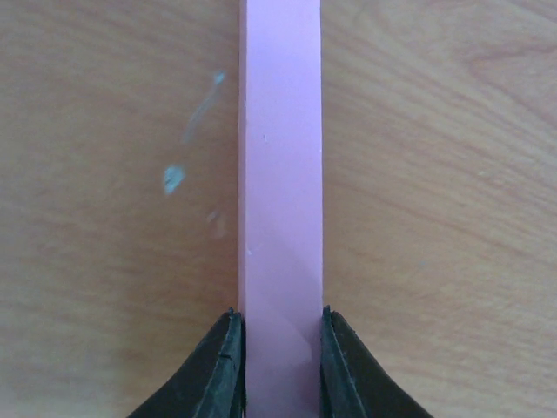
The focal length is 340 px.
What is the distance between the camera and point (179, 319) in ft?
0.321

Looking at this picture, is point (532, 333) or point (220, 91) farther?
point (532, 333)

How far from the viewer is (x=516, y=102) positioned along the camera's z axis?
130mm

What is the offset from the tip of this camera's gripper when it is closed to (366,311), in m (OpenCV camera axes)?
(0.029, -0.002, 0.016)

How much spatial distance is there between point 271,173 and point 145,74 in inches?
1.96

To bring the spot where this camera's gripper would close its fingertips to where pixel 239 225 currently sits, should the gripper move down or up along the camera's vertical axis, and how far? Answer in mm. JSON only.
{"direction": "up", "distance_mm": 30}

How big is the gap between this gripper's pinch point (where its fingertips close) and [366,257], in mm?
39

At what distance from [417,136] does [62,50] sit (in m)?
0.114

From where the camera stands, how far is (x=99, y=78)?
97mm

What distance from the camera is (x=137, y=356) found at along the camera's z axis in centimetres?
9.5

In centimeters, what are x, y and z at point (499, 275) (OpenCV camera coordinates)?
(8.2, 2.4, 12.4)

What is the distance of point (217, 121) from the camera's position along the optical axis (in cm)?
10.4

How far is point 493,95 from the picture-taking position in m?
0.128

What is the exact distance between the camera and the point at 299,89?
0.090 metres

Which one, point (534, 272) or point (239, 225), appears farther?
point (534, 272)

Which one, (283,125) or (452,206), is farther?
(452,206)

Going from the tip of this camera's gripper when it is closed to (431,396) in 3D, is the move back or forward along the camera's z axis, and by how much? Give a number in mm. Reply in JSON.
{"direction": "forward", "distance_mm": 20}

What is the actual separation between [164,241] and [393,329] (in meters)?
0.080

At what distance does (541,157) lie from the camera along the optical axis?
131 mm

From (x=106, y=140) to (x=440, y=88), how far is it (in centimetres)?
11.4

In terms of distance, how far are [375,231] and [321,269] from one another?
35 mm

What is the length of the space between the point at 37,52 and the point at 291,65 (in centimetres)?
7.0

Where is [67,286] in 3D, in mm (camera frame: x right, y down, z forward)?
(-57, 21, 92)

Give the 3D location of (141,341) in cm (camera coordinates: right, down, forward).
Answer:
(-3.8, 3.7, 9.5)

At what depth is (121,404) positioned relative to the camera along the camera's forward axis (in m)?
0.093
